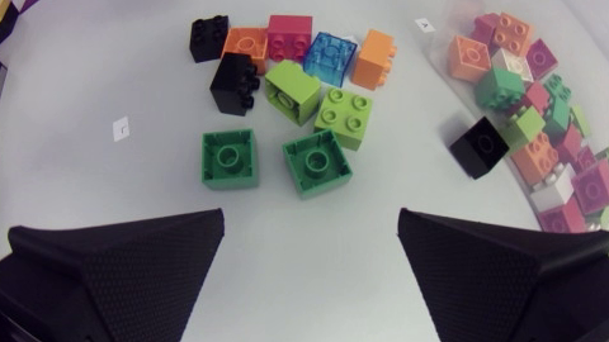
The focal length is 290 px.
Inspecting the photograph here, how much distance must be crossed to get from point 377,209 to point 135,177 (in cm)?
16.9

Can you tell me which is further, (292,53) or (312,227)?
(292,53)

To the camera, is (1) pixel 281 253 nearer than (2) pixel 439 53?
Yes

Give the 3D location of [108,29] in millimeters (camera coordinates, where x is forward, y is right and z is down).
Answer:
(229, -213, -144)

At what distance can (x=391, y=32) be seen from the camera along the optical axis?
226mm

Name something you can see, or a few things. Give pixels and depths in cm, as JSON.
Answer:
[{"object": "lone black brick", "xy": [477, 146], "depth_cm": 17.3}]

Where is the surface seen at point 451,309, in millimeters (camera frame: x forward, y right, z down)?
(68, 41, 41)

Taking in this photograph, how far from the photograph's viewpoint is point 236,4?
234 millimetres

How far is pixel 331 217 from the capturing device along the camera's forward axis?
7.02 inches

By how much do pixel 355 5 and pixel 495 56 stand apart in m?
0.141

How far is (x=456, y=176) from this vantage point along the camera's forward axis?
0.613ft

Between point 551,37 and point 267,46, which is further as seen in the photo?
point 267,46

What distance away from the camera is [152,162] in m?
0.187

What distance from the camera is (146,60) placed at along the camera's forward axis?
0.702 feet

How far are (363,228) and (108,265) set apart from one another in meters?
0.152

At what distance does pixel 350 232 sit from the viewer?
175mm

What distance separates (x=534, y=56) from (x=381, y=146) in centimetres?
12.1

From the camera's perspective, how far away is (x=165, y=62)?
21.3 centimetres
